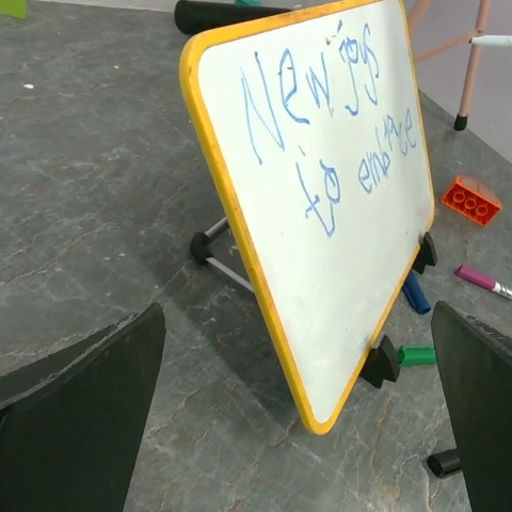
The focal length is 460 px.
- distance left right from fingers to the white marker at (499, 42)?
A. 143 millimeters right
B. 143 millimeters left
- A. 143 millimeters right
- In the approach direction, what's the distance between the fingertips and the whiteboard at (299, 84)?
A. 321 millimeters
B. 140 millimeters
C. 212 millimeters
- B. 140 millimeters
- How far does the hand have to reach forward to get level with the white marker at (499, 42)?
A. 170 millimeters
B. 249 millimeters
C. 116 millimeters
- B. 249 millimeters
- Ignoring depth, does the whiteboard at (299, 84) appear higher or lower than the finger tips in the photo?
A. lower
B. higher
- B. higher
